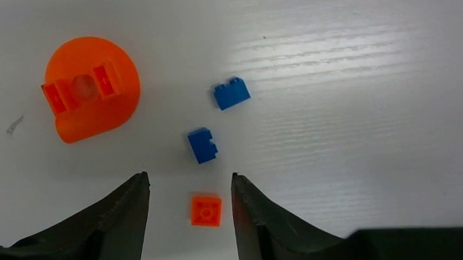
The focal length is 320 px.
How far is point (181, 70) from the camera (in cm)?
16.0
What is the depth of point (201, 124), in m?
0.167
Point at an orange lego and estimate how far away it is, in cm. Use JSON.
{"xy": [91, 87], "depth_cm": 15.1}
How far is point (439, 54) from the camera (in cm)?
15.7
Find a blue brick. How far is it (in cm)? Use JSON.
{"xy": [204, 150], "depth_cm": 16.5}
